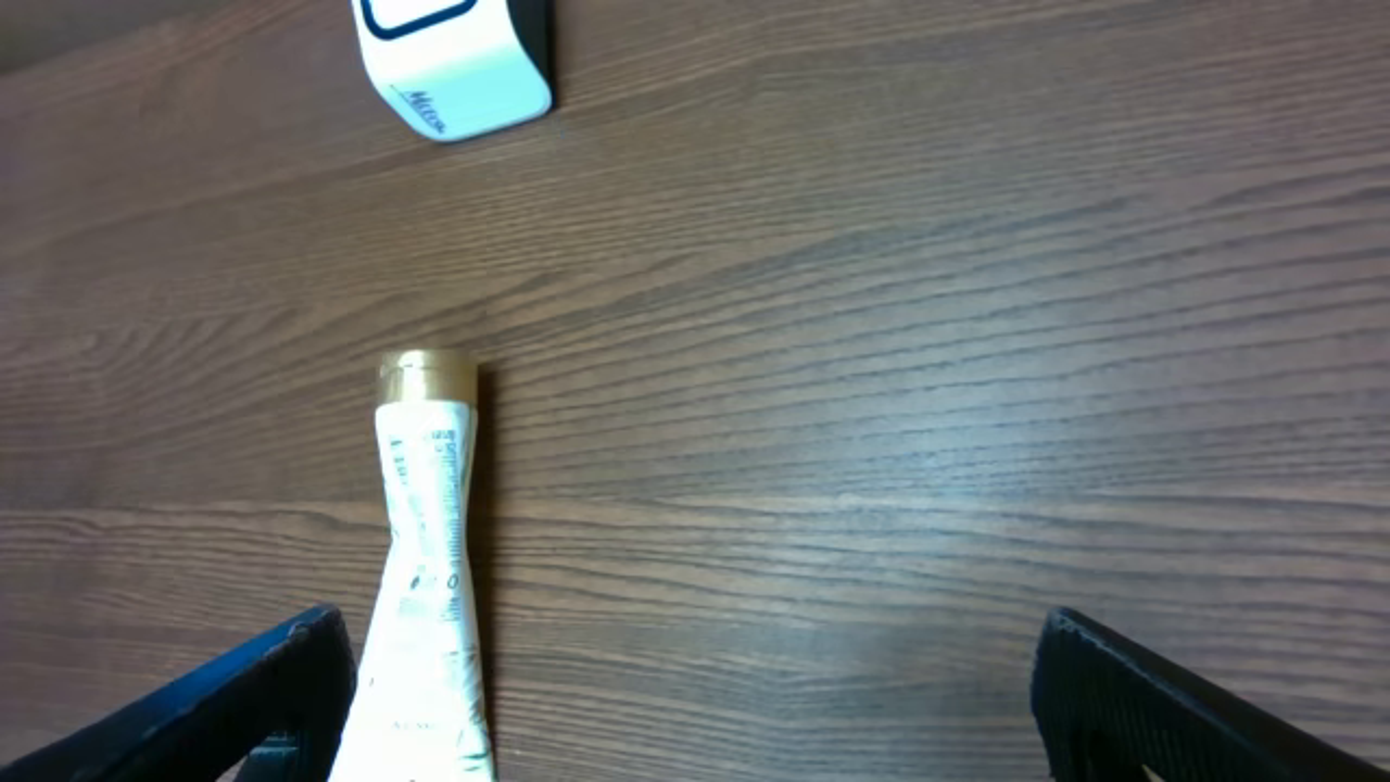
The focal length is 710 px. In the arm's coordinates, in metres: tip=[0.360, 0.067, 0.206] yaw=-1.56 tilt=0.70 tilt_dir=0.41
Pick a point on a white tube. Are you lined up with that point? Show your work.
White tube: pixel (418, 717)
Going straight down, the gripper lands at: (851, 573)
Offset right in the image ≈ -0.187 m
Offset up in the image ≈ -0.064 m
Image right, in the arm's axes = (cos(yaw), sin(yaw)) = (cos(-1.56), sin(-1.56)) = (0.011, -1.000)
Image up, in the arm's axes = (-sin(yaw), cos(yaw)) = (1.000, 0.011)
Move = offset right × image right + offset up × image up = -0.187 × (0.011, -1.000) + (-0.064) × (1.000, 0.011) = (-0.066, 0.186) m
New position = tip + move = (0.360, 0.067) + (-0.066, 0.186) = (0.294, 0.253) m
Length of the move = √((-0.066)² + 0.186²) = 0.197 m
Lined up (within 0.02 m)? 0.197 ≥ 0.02, so no
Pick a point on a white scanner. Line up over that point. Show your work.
White scanner: pixel (457, 53)
Going straight down, the gripper lands at: (851, 573)
Offset right in the image ≈ -0.178 m
Offset up in the image ≈ 0.253 m
Image right, in the arm's axes = (cos(yaw), sin(yaw)) = (cos(-1.56), sin(-1.56)) = (0.011, -1.000)
Image up, in the arm's axes = (-sin(yaw), cos(yaw)) = (1.000, 0.011)
Move = offset right × image right + offset up × image up = -0.178 × (0.011, -1.000) + 0.253 × (1.000, 0.011) = (0.251, 0.181) m
New position = tip + move = (0.360, 0.067) + (0.251, 0.181) = (0.611, 0.248) m
Length of the move = √(0.251² + 0.181²) = 0.309 m
Lined up before the move (within 0.02 m)? 0.309 ≥ 0.02, so no
